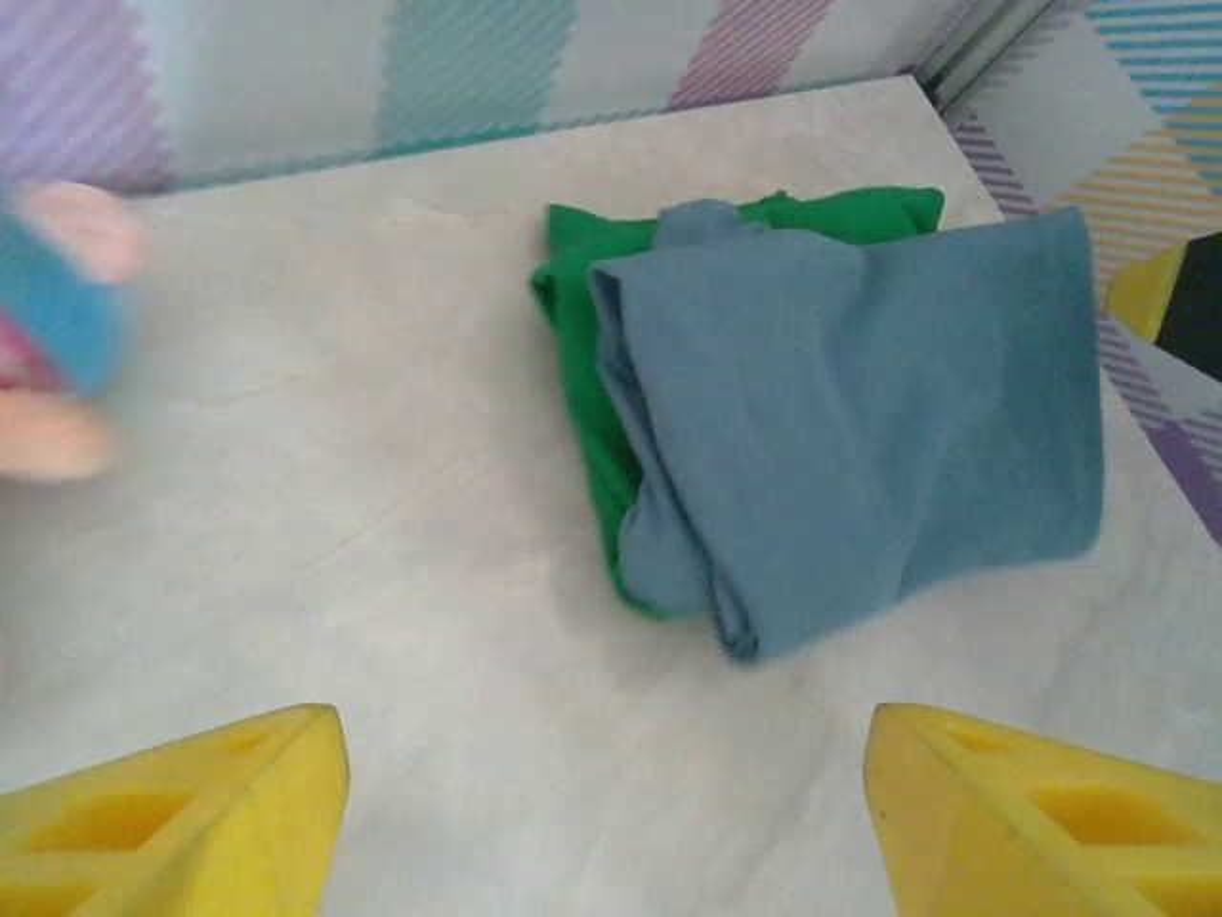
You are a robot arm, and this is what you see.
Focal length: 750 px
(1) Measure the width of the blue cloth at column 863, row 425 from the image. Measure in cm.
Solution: 15.4
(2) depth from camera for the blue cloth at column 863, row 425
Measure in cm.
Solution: 29.8
